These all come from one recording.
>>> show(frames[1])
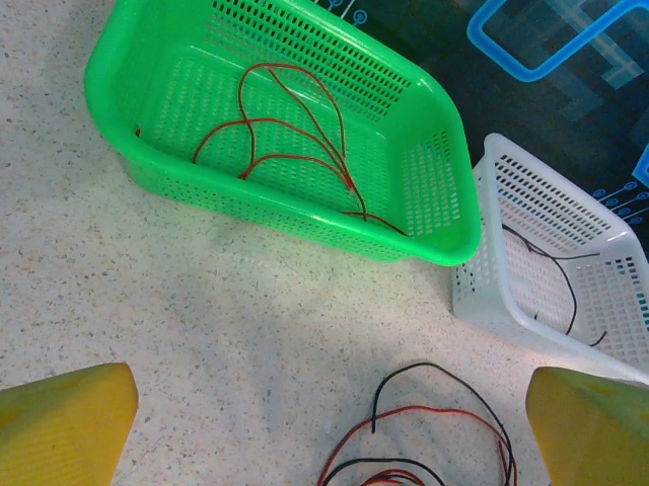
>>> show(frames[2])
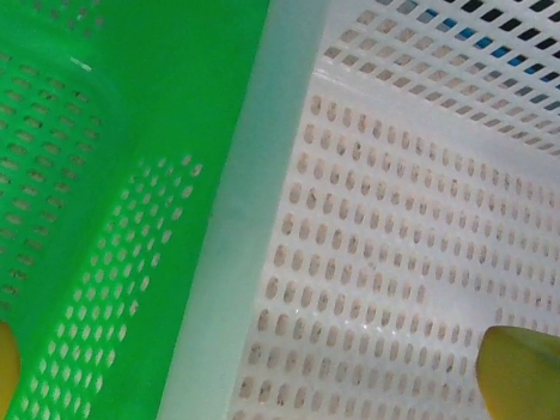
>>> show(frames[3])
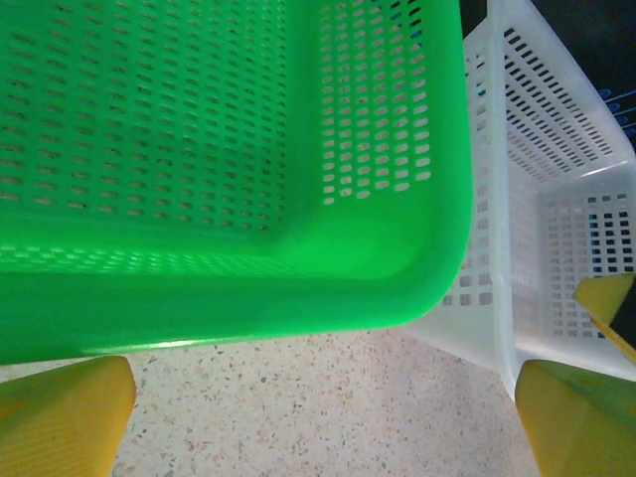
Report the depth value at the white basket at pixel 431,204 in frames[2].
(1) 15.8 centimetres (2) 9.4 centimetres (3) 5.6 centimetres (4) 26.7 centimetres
4
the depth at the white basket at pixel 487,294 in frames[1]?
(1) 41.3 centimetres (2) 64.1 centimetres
1
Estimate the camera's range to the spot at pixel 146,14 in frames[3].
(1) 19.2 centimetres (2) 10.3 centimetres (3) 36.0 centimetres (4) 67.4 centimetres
1
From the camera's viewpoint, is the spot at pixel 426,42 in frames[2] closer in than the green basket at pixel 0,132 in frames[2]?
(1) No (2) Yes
1
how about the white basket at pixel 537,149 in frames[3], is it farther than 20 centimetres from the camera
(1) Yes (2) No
1
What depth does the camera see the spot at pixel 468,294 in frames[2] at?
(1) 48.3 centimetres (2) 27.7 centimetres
2
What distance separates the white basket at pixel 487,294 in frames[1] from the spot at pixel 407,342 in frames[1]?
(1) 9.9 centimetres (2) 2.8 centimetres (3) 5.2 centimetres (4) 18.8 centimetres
1
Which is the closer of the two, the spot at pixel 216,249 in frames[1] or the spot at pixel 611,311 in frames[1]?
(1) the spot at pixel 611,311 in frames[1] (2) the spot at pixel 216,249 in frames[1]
2
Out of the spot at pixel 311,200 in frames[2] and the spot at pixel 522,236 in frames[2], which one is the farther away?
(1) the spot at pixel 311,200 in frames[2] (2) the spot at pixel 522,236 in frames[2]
2
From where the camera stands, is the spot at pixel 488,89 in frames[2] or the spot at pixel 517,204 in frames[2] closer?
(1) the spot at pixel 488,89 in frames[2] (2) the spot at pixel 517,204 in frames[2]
1
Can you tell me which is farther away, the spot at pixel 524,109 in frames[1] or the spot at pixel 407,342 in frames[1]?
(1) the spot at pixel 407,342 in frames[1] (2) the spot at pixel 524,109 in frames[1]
2
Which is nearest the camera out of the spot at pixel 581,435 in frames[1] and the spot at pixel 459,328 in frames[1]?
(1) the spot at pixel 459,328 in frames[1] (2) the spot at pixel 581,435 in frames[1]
2
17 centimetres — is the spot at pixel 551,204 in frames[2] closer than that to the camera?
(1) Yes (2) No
2
